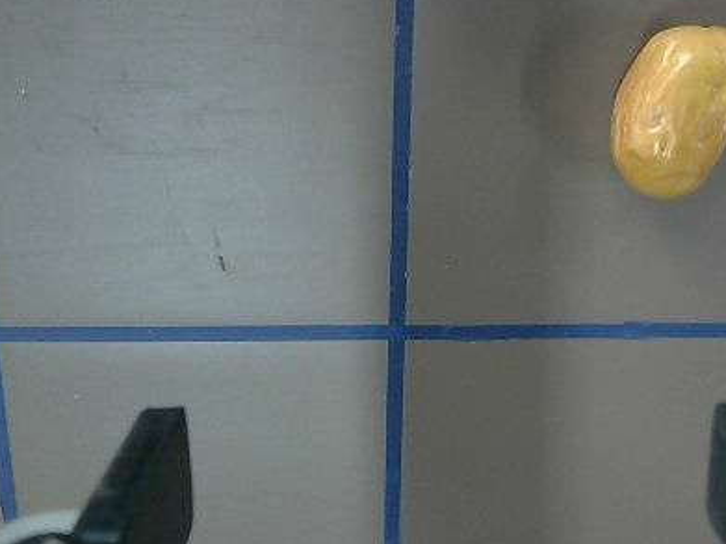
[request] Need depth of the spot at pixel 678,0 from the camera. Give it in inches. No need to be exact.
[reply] 18 inches
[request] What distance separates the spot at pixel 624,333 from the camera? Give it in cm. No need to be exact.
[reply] 52 centimetres
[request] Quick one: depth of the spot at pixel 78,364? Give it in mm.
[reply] 518 millimetres
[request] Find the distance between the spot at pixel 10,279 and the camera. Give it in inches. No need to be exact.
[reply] 20 inches
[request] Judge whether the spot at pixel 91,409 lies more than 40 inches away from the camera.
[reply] no
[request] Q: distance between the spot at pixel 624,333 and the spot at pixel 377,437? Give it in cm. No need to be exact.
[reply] 16 centimetres
